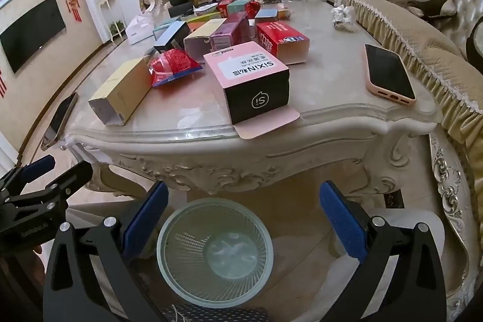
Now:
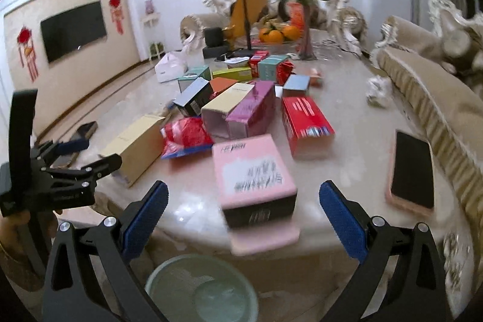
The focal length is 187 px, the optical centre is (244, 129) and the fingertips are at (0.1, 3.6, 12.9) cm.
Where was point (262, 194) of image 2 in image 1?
[258, 74]
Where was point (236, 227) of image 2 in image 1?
[240, 122]
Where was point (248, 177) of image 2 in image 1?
[242, 66]
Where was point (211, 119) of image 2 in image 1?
[194, 47]
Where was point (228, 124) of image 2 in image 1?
[212, 41]
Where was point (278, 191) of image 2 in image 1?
[271, 71]
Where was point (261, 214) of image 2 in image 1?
[261, 99]
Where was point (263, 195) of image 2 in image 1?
[259, 75]
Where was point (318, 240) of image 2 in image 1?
[318, 121]
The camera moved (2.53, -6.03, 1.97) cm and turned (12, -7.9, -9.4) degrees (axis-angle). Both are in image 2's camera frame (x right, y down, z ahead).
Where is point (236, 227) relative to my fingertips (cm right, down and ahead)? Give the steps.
Same point in image 1: (240, 122)
Lens distortion: too large to triangulate
Depth by eye: about 14.9 cm
Right of the camera: about -0.8 cm
Down from the camera: about 8.7 cm
From the fingertips = (right, down, depth) - fingertips = (-0.8, 8.7, 14.9) - (0.1, 3.6, 12.9) = (-0.9, 5.1, 2.0) cm
Between the fingers? no
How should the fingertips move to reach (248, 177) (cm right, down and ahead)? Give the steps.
Same point in image 1: (242, 66)
Lens distortion: small
With the camera's turn undone = (242, 66) rotated by (-12, 7.9, 9.4) degrees = (274, 109)
Disparity in y = 109 - 177 = -68 px
Pixels from centre = 109 - 129 = -20 px
Depth = (focal length * move down - pixels from centre * move ahead) / disparity = (187 * (-6.03) - (-20) * 1.97) / (-68) = (-1127.61 - (-39.4)) / (-68) = -1088.21 / (-68) = 16.0 cm
Right of the camera = (x - centre x) * depth / focal length = (248 - 244) * 16.0 / 187 = 0.3 cm
Down from the camera = (y - centre y) * depth / focal length = (177 - 129) * 16.0 / 187 = 4.1 cm
From the fingertips = (right, down, depth) - fingertips = (0.3, 4.1, 16.0) - (0.1, 3.6, 12.9) = (0.2, 0.5, 3.1) cm
Between the fingers? no
